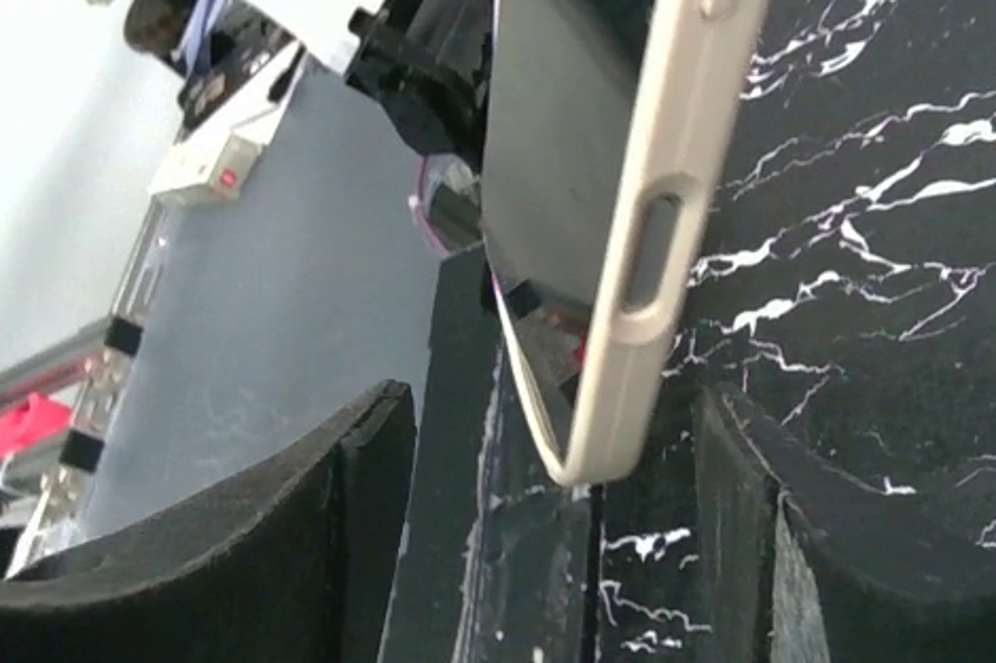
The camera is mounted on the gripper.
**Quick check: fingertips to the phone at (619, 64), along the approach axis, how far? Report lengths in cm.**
0.7 centimeters

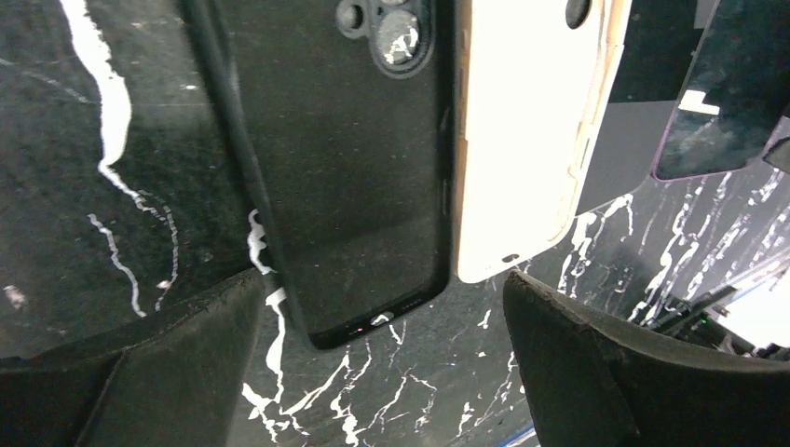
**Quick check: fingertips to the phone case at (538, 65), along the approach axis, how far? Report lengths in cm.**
7.0 centimeters

